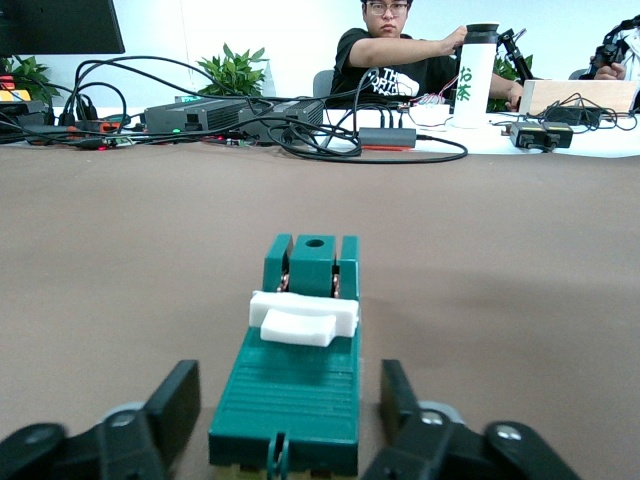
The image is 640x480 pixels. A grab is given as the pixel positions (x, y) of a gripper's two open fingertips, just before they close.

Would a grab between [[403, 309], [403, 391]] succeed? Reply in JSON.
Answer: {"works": false, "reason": "misses"}

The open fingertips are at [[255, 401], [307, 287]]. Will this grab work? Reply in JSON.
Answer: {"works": false, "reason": "blocked"}

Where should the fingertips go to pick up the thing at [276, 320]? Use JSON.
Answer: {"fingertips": [[232, 330], [373, 334]]}

